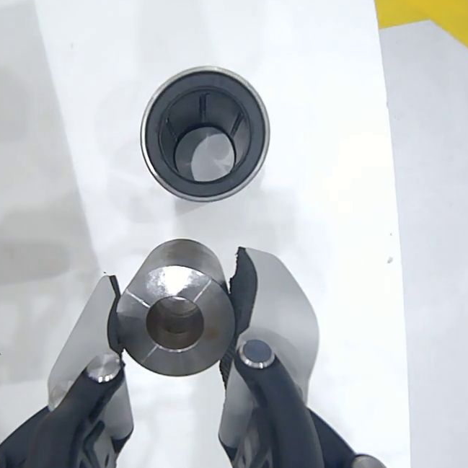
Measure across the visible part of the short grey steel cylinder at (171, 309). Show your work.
Actual span: about 3.4 cm
Opposite edges: (119, 323), (227, 295)
Span in the image = sqrt((227 - 119)^2 + (323 - 295)^2) = 112 px
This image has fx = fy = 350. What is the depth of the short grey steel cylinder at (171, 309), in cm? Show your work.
Depth = focal length * actual span / span in the image = 350 * 3.4 / 112 = 10.6 cm
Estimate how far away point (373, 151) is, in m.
0.19
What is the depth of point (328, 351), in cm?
22.2
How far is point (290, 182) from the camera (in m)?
0.20
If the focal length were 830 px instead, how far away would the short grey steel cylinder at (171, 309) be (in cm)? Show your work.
Depth = focal length * actual span / span in the image = 830 * 3.4 / 112 = 25.2 cm
